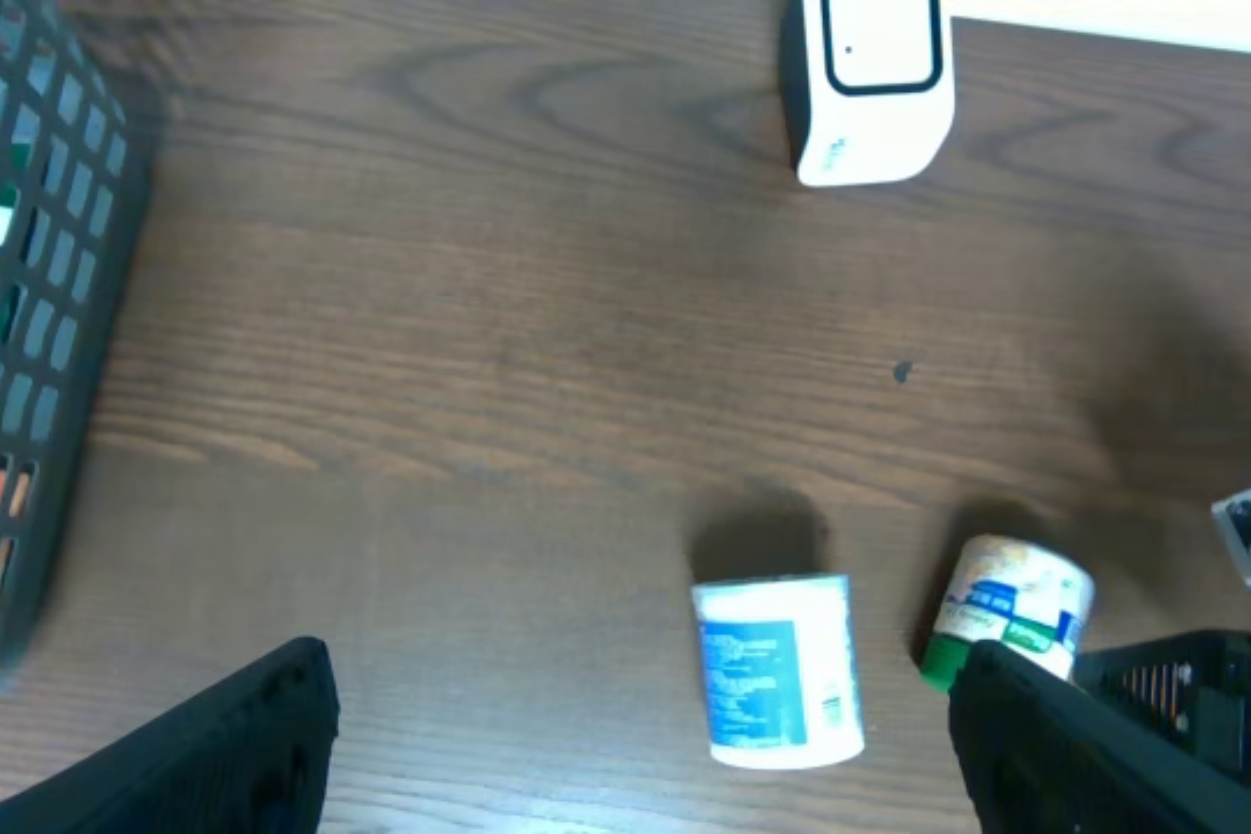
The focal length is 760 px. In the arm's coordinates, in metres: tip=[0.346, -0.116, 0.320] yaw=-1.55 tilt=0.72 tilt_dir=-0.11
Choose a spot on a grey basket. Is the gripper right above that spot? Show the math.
Grey basket: pixel (22, 158)
Spot straight below the gripper: (563, 626)
Gap right in the image ≈ -0.257 m
Gap up in the image ≈ 0.205 m
Image right, in the arm's axes = (cos(yaw), sin(yaw)) = (cos(-1.55), sin(-1.55)) = (0.021, -1.000)
Image up, in the arm's axes = (-sin(yaw), cos(yaw)) = (1.000, 0.021)
Move = gap right × image right + gap up × image up = -0.257 × (0.021, -1.000) + 0.205 × (1.000, 0.021) = (0.200, 0.261) m
Target = tip + move = (0.346, -0.116) + (0.200, 0.261) = (0.546, 0.145) m
Distance to move = √(0.200² + 0.261²) = 0.329 m
Lined up (within 0.02 m)? 0.329 ≥ 0.02, so no
